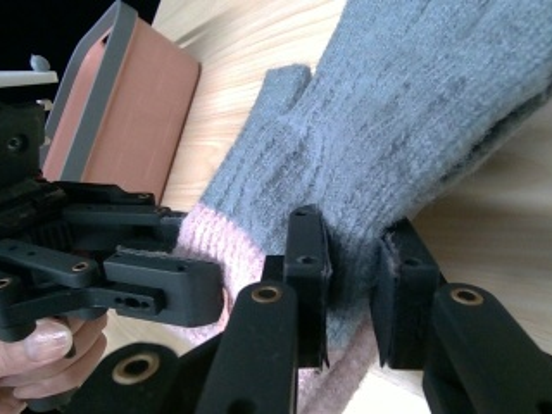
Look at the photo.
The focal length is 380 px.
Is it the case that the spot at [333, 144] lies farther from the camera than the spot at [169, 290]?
No.

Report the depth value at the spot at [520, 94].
7.5 cm from the camera.

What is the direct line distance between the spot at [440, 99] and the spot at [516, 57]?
1.7 cm or so.

